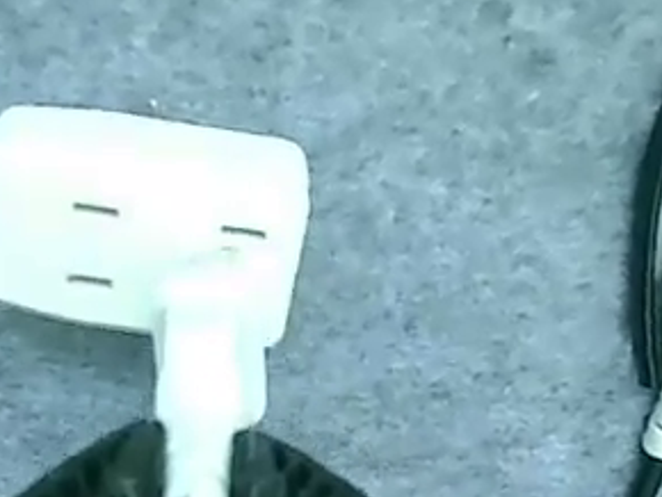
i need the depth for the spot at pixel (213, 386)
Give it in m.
Around 0.133 m.
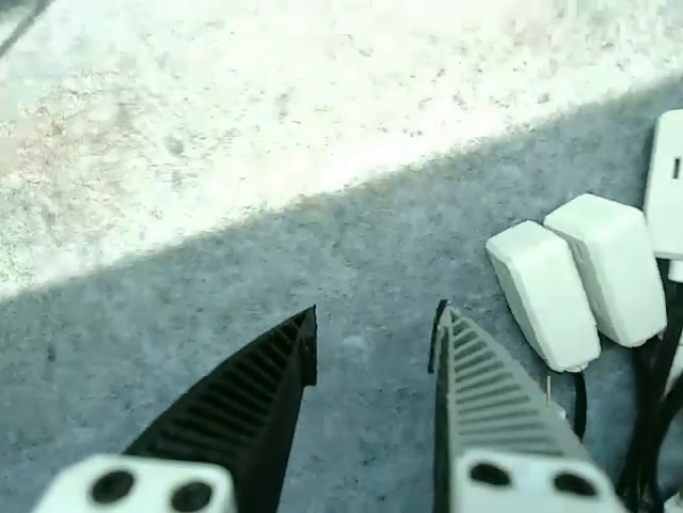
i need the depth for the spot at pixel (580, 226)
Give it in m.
Around 0.163 m.
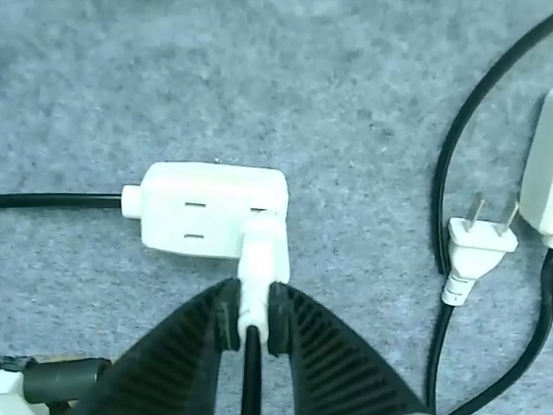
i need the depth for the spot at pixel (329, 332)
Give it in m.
Around 0.105 m.
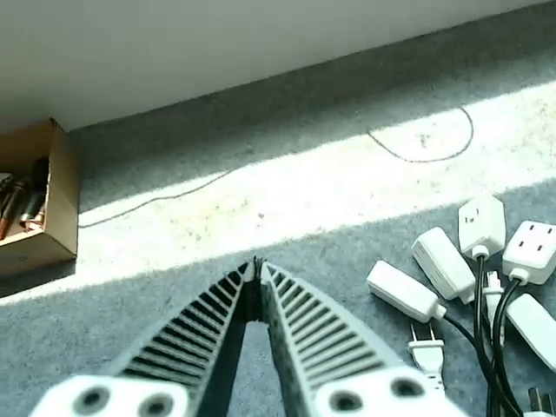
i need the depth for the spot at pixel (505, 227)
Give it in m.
Around 0.298 m.
